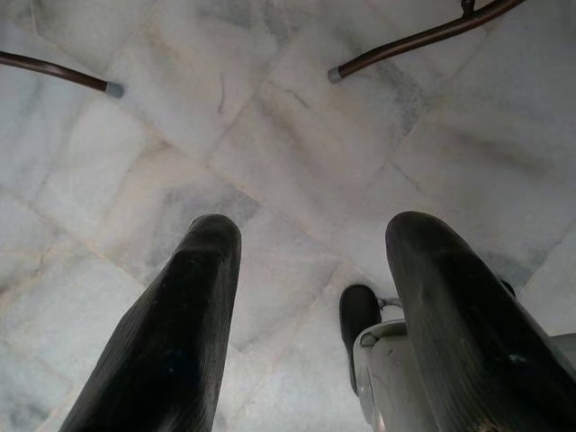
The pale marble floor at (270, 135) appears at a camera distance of 27.0 inches.
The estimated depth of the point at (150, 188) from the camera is 27.5 inches.
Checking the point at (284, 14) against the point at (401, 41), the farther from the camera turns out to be the point at (284, 14).
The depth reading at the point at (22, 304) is 27.8 inches.
